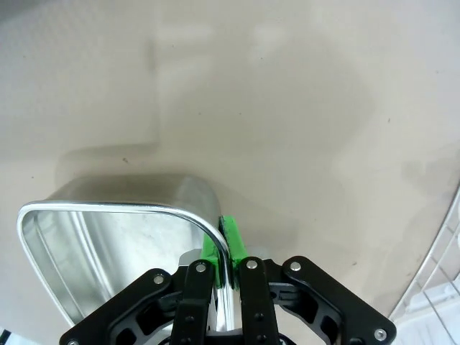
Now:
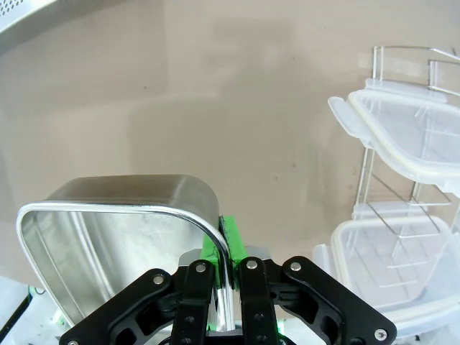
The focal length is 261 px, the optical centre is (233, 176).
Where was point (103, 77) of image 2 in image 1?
[46, 138]
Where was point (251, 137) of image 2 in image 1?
[300, 239]
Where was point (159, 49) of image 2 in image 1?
[136, 91]
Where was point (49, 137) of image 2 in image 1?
out of view
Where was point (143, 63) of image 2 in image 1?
[109, 117]
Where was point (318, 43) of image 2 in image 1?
[422, 93]
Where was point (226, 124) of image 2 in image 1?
[262, 224]
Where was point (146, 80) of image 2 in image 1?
[119, 148]
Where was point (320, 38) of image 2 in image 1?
[425, 84]
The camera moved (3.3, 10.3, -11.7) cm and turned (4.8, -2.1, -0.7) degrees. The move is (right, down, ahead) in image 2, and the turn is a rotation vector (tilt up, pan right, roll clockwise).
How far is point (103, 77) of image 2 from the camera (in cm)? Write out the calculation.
In image 1: (46, 138)
Lens distortion: too large to triangulate
Depth by eye ≈ 26.8 cm
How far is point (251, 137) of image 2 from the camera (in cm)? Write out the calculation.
In image 1: (300, 239)
Lens distortion: small
Corrected for the turn = (300, 239) rotated by (-4.8, 2.1, 0.7) degrees = (311, 264)
Disparity in y = 264 − 137 = 127 px
Pixels from centre = 264 − 176 = 88 px
Depth = (focal length × move down − pixels from centre × move ahead) ÷ disparity = (261 × 10.3 − 88 × (-11.7)) ÷ 127 = (2688.3 − (-1029.6)) ÷ 127 = 3717.9 ÷ 127 = 29.3 cm
